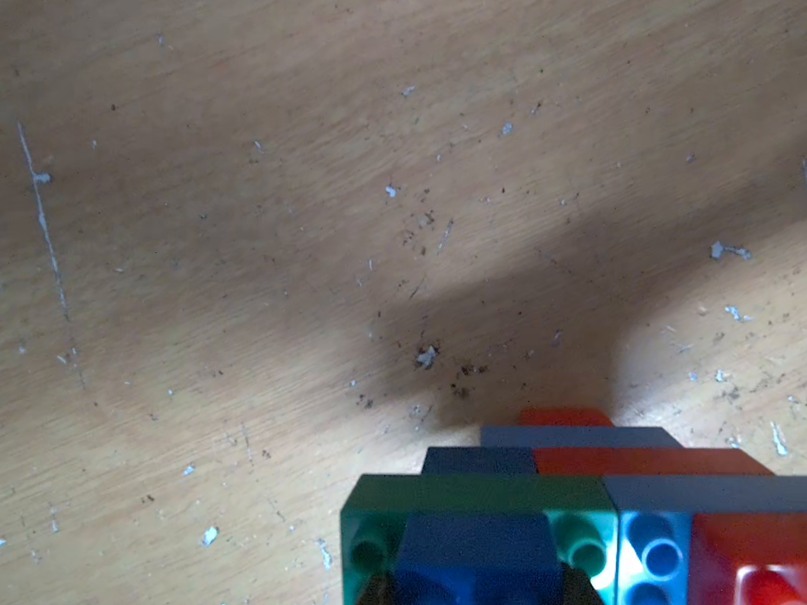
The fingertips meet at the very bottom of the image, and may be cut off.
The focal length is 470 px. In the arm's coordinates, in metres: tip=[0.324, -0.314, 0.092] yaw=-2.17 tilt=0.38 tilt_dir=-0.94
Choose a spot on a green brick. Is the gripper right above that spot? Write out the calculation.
Green brick: at (385, 500)
Where the gripper would land: (468, 592)
Offset right in the image ~ -0.017 m
Offset up in the image ~ 0.014 m
Image right, in the arm's axes = (cos(yaw), sin(yaw)) = (cos(-2.17), sin(-2.17)) = (-0.564, -0.826)
Image up, in the arm's axes = (-sin(yaw), cos(yaw)) = (0.826, -0.564)
Move = offset right * image right + offset up * image up = -0.017 * (-0.564, -0.826) + 0.014 * (0.826, -0.564) = (0.021, 0.006) m
Target = tip + move = (0.324, -0.314) + (0.021, 0.006) = (0.345, -0.308) m
Length of the move = sqrt(0.021**2 + 0.006**2) = 0.022 m
Lined up (within 0.02 m)? 0.022 >= 0.02, so no
